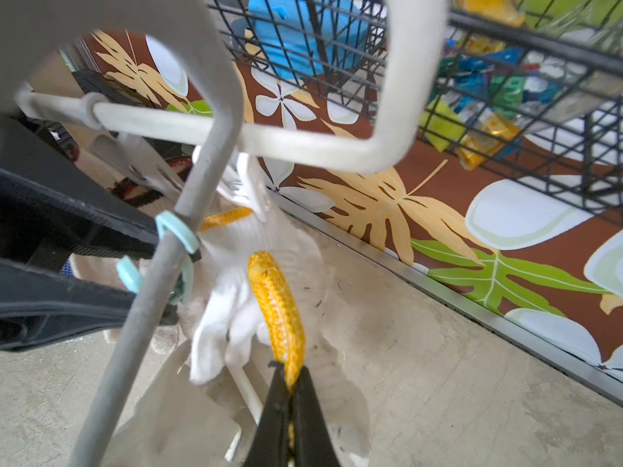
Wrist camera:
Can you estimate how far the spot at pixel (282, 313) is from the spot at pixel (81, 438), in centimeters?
7.1cm
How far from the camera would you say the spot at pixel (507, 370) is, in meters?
0.340m
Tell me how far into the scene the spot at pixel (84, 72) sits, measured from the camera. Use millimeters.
469mm
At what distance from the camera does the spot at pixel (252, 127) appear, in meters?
0.085m
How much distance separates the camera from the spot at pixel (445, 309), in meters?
0.373m
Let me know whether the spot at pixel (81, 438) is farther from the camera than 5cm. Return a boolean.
True
